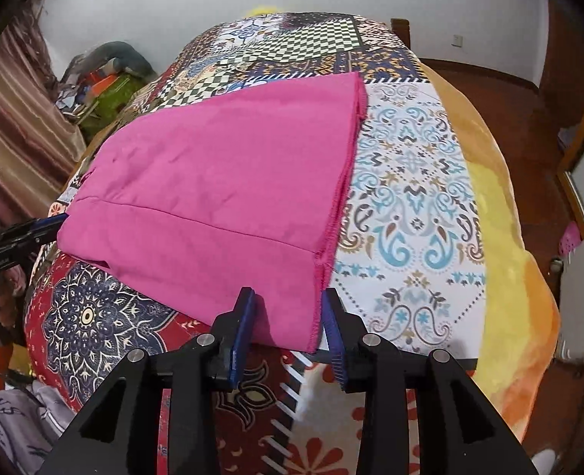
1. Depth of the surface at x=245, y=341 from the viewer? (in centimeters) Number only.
8.3
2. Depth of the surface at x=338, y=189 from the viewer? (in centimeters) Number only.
15.0
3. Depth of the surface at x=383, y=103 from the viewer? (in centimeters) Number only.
19.6
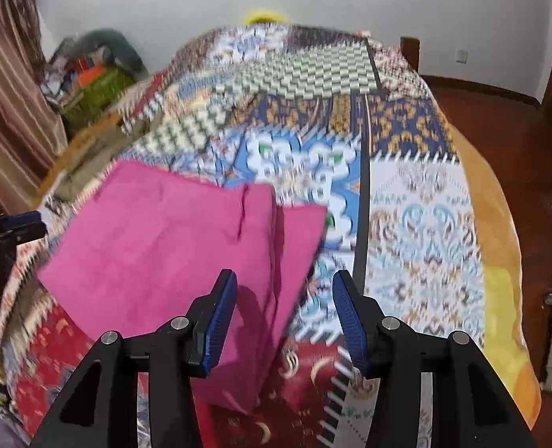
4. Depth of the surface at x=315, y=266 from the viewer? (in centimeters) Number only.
18.1
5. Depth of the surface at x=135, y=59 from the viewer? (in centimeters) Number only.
117.7
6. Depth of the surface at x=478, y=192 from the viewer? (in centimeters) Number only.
18.0
